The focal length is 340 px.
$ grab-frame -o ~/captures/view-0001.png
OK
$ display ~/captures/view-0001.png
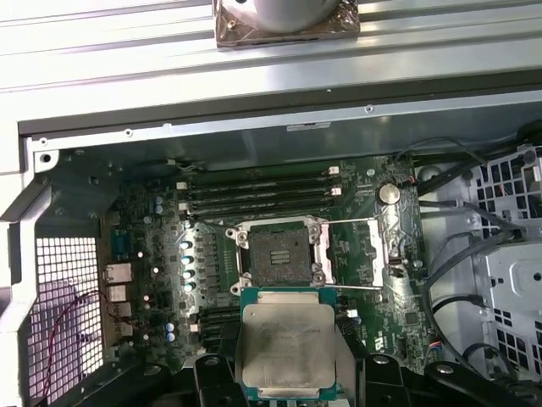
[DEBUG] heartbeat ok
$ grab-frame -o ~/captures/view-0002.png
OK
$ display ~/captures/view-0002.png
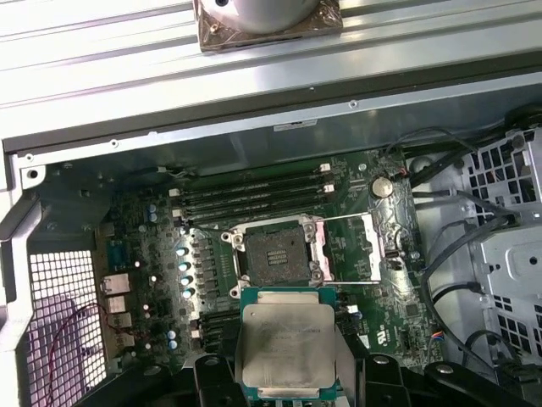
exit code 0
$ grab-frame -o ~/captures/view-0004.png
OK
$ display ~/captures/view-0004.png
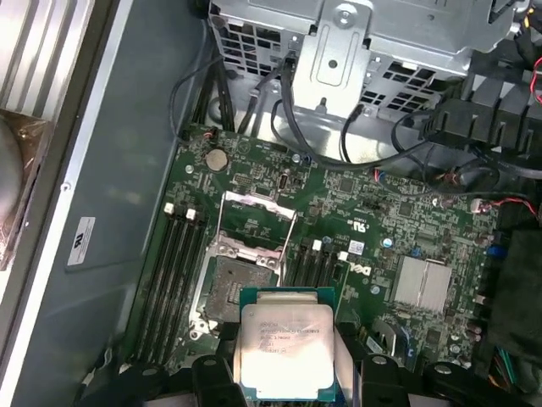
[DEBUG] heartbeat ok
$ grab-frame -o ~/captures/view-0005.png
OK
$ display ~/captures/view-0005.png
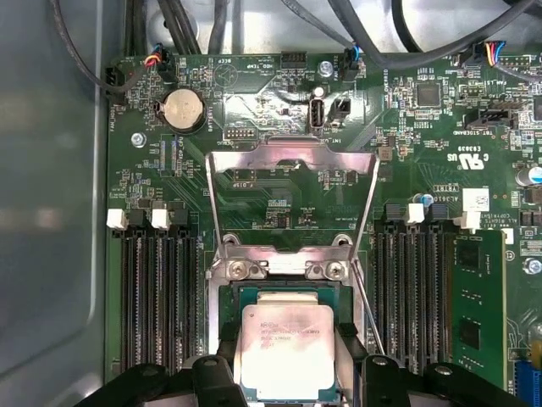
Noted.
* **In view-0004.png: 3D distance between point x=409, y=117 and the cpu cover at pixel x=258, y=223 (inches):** 7.1
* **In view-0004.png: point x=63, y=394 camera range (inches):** 9.2
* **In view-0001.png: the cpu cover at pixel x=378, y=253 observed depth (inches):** 11.3
